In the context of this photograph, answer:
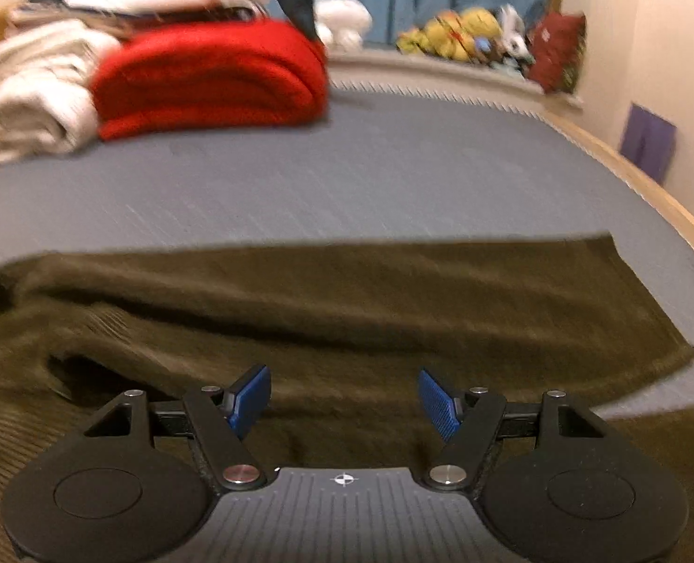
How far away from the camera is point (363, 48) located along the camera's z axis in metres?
1.13

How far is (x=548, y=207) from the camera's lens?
0.52 m

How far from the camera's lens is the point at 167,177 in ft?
1.76

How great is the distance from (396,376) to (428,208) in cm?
29.2

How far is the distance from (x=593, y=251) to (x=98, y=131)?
1.10 meters

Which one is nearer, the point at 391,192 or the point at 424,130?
the point at 391,192

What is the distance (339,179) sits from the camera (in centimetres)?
53.3

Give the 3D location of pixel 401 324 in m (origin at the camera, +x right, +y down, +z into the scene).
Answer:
(0.045, 0.035, 0.286)

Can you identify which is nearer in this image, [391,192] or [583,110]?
[391,192]

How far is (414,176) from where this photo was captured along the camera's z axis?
0.56 meters

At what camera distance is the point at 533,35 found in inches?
41.28

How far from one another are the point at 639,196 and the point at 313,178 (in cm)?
83.4

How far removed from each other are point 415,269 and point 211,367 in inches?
8.29

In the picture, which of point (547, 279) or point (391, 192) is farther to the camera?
point (391, 192)

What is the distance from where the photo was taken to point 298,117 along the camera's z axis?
0.71m

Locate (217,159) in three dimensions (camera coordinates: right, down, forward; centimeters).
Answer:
(-23.8, -22.6, 59.2)

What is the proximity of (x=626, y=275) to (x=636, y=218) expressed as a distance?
0.32 m

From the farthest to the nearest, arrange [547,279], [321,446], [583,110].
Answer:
1. [583,110]
2. [547,279]
3. [321,446]

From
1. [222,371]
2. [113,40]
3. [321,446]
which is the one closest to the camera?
[321,446]

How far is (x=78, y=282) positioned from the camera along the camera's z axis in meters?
0.26

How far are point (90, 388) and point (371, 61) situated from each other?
1.25 meters

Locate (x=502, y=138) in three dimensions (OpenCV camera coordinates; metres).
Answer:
(0.413, -0.383, 0.815)

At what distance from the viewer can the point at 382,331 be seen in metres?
0.28
